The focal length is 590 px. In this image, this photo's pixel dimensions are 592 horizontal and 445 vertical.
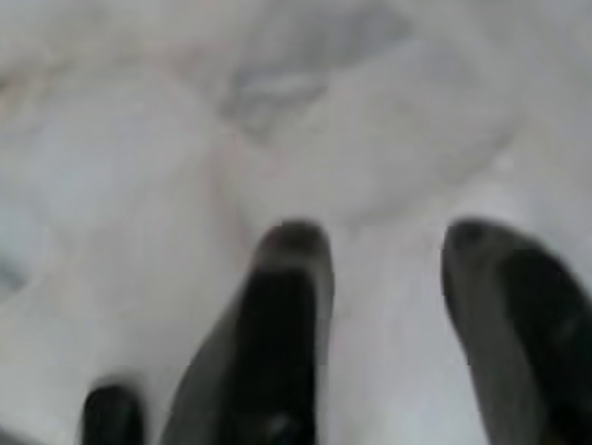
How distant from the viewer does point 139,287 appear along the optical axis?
0.699 m

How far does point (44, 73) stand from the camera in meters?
0.793

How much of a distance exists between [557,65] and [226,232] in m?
0.488

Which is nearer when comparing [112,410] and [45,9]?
[112,410]

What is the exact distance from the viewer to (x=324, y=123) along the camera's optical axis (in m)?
0.722

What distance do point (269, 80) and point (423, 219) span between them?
266 millimetres

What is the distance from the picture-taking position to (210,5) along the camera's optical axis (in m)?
0.784

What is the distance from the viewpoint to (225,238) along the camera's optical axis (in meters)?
0.698

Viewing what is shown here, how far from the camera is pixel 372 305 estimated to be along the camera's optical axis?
659 mm

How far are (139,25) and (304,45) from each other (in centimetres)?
22.8

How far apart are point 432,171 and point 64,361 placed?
0.482 m

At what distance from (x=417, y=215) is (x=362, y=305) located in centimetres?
12.4

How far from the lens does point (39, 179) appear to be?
2.480 ft

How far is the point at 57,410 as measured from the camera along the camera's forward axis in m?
0.677

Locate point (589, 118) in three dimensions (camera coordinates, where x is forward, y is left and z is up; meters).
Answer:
(0.744, -0.389, 0.138)

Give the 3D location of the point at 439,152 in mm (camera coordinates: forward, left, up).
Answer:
(706, -176, 86)

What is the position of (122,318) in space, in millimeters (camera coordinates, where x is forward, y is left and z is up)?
(693, 200, -110)

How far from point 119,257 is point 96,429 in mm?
211

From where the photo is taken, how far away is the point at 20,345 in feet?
2.287

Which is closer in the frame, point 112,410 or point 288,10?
point 112,410
